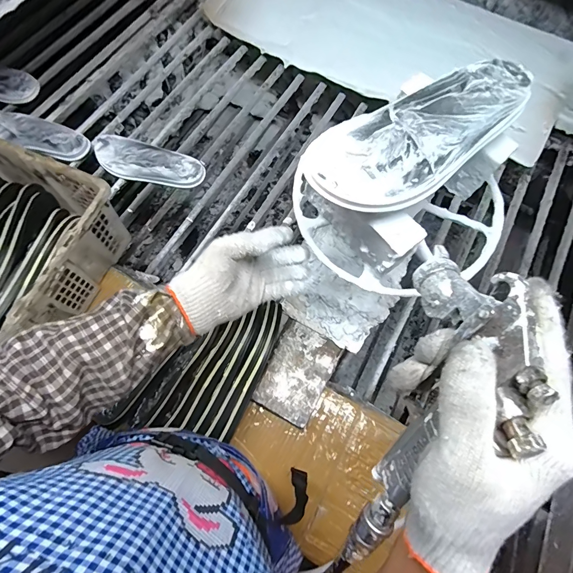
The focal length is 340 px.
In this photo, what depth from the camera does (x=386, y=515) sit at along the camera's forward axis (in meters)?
0.24

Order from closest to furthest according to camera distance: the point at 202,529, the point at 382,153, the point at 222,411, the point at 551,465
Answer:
the point at 551,465, the point at 202,529, the point at 382,153, the point at 222,411

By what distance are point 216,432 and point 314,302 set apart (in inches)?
10.60

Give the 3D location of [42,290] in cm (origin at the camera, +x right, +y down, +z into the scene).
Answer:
(-36.5, 0.6, 51.2)

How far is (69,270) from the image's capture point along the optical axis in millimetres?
560

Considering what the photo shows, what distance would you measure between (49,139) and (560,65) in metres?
1.34

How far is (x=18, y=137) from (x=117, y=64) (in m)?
0.36

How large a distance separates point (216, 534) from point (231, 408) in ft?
0.76

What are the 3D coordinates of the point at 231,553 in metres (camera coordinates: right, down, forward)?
(-0.047, 0.226, 0.290)

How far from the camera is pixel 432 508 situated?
0.613ft

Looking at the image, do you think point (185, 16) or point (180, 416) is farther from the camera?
point (185, 16)

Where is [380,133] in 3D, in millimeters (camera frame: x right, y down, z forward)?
(89, -144, 324)

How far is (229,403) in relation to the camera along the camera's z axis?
1.732ft

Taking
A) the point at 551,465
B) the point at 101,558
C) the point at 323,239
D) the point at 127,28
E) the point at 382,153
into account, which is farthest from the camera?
the point at 127,28

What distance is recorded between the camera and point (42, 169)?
59.8 cm

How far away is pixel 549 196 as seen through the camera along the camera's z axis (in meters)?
0.83

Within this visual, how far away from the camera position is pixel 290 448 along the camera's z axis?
58.7cm

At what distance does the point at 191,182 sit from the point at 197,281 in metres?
0.50

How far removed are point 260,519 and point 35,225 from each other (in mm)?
592

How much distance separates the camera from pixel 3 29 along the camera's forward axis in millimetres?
939

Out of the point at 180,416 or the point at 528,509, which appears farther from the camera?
the point at 180,416

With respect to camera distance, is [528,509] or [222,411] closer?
[528,509]

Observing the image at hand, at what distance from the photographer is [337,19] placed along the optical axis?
965 mm
